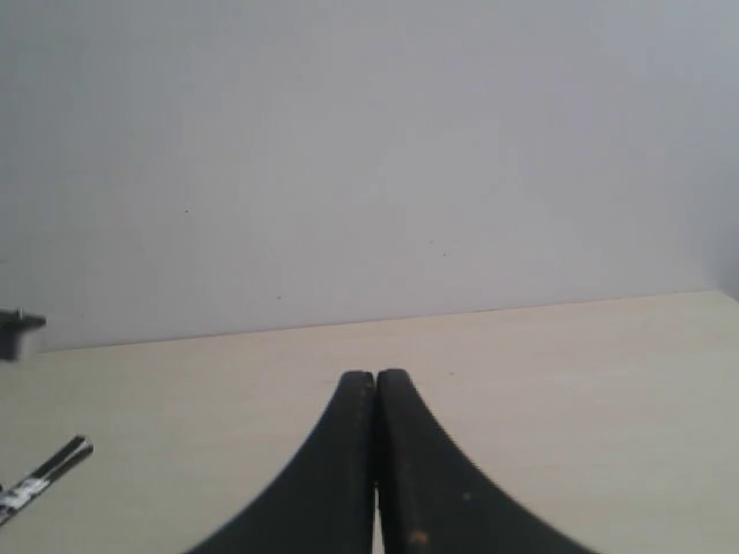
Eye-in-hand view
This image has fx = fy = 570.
Q1. Where in the image can you see the pale wall? Not visible? Then just say none.
A1. 370,151

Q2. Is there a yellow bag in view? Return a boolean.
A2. False

Q3. What's the range from the camera to the surface at 411,211? I need it in cm. Just the number.
A3. 66.1

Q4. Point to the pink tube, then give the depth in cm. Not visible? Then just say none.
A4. none

